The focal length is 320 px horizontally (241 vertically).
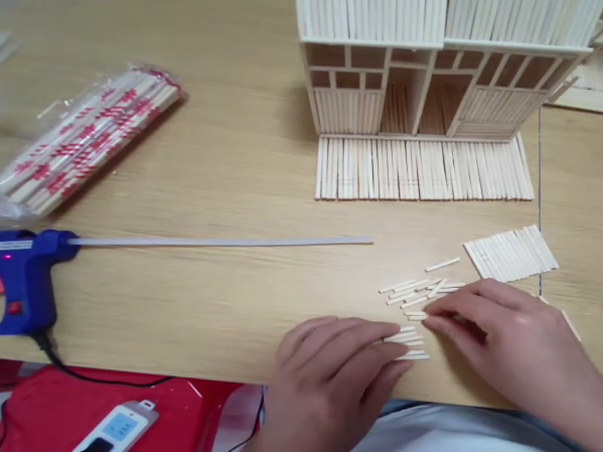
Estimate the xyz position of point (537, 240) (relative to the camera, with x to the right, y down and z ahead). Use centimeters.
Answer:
(21.7, 1.6, 25.6)

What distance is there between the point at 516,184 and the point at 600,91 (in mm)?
201

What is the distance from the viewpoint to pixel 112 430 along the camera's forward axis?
1.505 ft

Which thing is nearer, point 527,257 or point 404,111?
point 527,257

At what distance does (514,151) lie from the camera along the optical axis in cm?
30.2

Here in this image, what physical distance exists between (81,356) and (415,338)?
0.860 feet

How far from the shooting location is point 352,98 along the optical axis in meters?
0.283

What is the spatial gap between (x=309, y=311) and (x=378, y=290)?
0.207ft

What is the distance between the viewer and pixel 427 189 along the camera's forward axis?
297mm

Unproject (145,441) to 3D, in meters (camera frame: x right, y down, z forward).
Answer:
(-0.222, 0.415, 0.477)

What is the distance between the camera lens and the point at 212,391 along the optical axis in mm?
489

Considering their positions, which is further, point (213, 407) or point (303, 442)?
point (213, 407)

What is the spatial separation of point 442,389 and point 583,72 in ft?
1.569

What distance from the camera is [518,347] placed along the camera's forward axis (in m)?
0.157

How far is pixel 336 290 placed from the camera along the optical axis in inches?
10.58

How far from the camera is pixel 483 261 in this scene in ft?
0.841

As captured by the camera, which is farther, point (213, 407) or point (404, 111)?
point (213, 407)

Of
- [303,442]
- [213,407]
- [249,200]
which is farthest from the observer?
[213,407]

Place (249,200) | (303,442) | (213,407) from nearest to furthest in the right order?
1. (303,442)
2. (249,200)
3. (213,407)

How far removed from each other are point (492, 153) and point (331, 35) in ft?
0.651

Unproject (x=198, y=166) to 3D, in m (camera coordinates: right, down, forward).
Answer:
(-0.095, -0.074, 0.351)

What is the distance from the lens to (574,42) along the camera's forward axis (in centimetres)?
20.3

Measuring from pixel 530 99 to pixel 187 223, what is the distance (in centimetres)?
33.4
